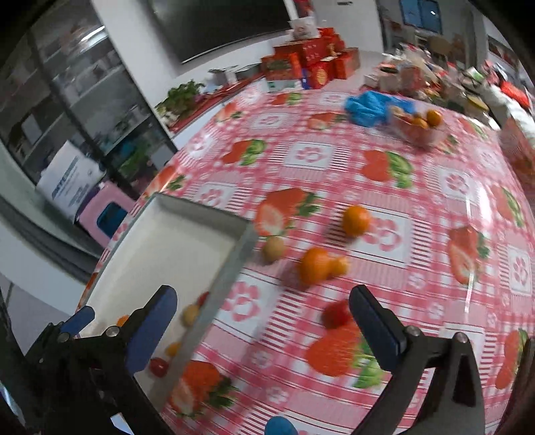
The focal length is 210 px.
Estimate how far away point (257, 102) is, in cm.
49.9
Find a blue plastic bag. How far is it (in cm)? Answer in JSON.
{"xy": [366, 109], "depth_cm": 31.2}
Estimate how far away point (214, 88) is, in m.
1.61
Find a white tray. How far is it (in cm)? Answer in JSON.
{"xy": [194, 248], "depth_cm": 26.8}
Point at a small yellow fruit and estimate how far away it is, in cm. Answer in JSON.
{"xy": [274, 250], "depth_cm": 21.4}
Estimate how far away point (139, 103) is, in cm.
102.6
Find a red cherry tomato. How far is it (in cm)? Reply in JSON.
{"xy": [158, 366], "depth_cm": 16.6}
